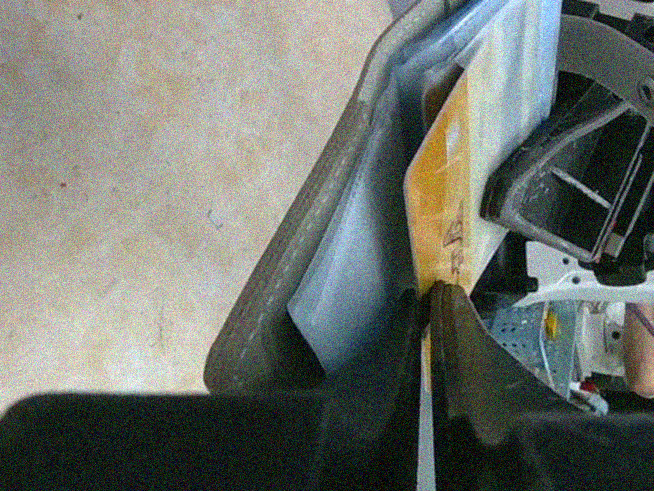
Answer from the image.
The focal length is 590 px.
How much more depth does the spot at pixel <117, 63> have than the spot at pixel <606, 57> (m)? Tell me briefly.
Roughly 0.17 m.

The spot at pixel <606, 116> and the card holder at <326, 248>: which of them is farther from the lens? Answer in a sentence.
The spot at pixel <606, 116> is the farther one.

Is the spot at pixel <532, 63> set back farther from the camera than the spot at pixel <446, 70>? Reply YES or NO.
YES.

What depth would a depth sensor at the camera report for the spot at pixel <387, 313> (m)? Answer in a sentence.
It's roughly 0.14 m from the lens.

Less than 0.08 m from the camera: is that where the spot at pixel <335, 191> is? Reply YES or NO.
NO.

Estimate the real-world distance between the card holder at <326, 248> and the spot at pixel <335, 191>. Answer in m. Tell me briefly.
Best guess: 0.01 m.

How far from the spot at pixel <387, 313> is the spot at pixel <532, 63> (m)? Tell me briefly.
About 0.09 m.

